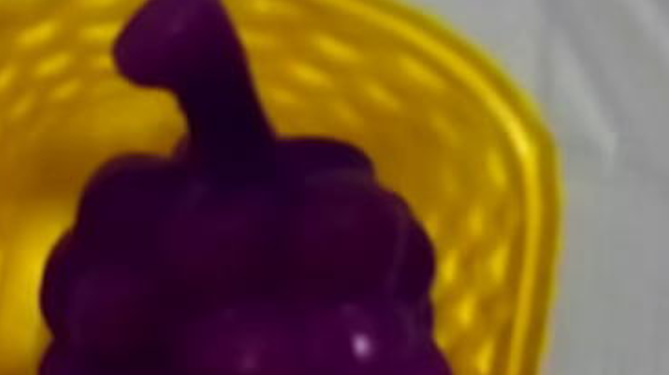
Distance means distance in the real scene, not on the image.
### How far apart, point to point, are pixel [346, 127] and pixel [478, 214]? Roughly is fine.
Close to 5 cm.

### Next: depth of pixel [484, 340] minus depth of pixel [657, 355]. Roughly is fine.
That's about -11 cm.

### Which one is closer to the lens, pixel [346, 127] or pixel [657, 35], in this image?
Going with pixel [346, 127].

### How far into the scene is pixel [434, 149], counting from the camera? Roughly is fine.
The depth is 23 cm.

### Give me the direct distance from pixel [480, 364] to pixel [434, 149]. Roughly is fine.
Approximately 7 cm.

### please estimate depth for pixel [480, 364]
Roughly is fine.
21 cm.

